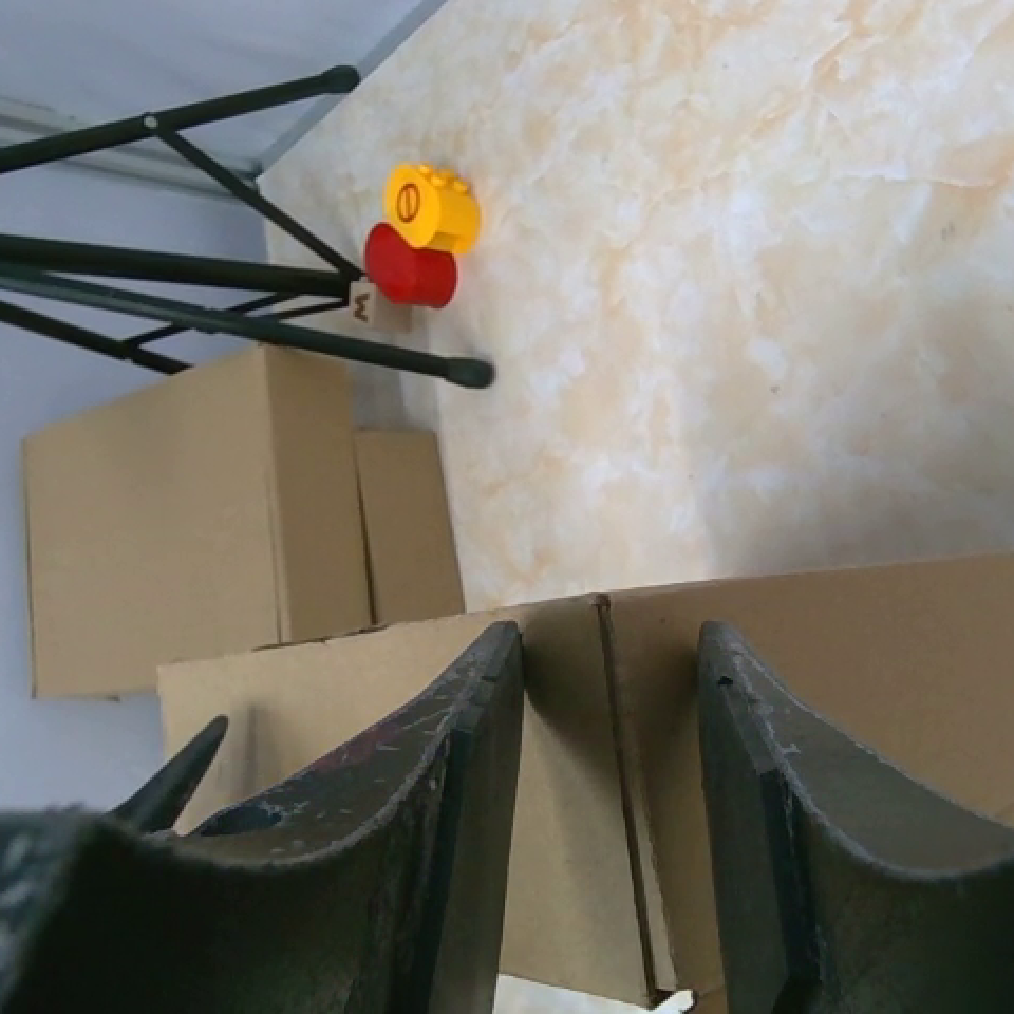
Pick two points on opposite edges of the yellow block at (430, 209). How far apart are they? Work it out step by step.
True span ≈ 4.6 cm
Opposite edges: (425, 247), (437, 170)
Apparent span = √((437 - 425)² + (247 - 170)²) = 78 px
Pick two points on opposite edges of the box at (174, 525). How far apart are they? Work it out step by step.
True span ≈ 29.3 cm
Opposite edges: (27, 562), (437, 459)
Apparent span = √((437 - 27)² + (562 - 459)²) = 423 px
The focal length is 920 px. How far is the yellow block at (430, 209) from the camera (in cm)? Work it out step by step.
Depth = focal length × true span / apparent span = 920 × 4.6 / 78 = 54.3 cm
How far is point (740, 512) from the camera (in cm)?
43.8
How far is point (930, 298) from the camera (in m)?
0.37
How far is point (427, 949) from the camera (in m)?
0.07
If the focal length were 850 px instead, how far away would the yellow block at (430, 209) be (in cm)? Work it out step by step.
Depth = focal length × true span / apparent span = 850 × 4.6 / 78 = 50.1 cm
